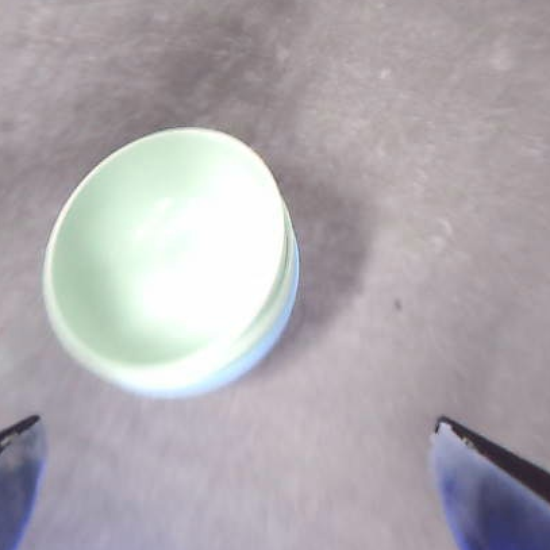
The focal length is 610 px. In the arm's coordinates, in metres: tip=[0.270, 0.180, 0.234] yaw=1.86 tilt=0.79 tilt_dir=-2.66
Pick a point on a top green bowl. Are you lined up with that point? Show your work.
Top green bowl: pixel (165, 262)
Going straight down, the gripper lands at: (310, 517)
Gap right in the picture: about -0.084 m
Gap up in the picture: about 0.152 m
Picture right, in the arm's axes = (cos(yaw), sin(yaw)) = (cos(1.86), sin(1.86)) = (-0.285, 0.958)
Picture up, in the arm's axes = (-sin(yaw), cos(yaw)) = (-0.958, -0.285)
Move = gap right * picture right + gap up * picture up = -0.084 * (-0.285, 0.958) + 0.152 * (-0.958, -0.285) = (-0.122, -0.124) m
Goal = tip + move = (0.270, 0.180) + (-0.122, -0.124) = (0.148, 0.056) m
Length of the move = sqrt((-0.122)^2 + (-0.124)^2) = 0.174 m
Lined up (within 0.02 m)? 0.174 >= 0.02, so no
